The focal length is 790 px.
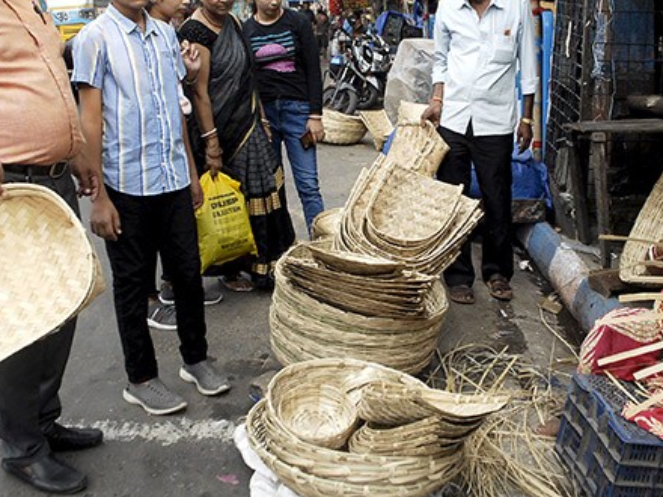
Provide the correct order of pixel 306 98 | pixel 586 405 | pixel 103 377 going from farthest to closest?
pixel 306 98
pixel 103 377
pixel 586 405

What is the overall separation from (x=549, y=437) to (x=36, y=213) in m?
1.99

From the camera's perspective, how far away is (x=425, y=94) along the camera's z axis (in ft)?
26.6

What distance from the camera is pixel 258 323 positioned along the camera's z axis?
4.35m

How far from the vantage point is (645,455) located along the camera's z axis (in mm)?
2373

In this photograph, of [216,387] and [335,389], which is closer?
[335,389]

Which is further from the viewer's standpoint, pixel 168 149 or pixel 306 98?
pixel 306 98

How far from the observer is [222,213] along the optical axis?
4223mm

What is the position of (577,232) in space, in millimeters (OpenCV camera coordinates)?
(1532, -97, 4835)

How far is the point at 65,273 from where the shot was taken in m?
2.52

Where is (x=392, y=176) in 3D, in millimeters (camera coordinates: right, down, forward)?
(329, -386, 4235)

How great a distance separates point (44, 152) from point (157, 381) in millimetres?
1199

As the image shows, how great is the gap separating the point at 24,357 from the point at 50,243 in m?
0.40

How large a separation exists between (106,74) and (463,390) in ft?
6.52

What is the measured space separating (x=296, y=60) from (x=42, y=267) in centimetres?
244

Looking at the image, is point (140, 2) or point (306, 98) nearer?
point (140, 2)

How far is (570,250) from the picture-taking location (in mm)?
4656

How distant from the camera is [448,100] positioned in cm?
437

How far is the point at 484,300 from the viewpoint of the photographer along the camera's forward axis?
454 cm

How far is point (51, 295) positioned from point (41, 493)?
81 cm

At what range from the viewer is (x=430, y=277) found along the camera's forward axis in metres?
3.17

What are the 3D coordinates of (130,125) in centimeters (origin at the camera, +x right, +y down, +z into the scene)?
(-76, -47, 304)

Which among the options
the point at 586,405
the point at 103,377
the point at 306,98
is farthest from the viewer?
the point at 306,98
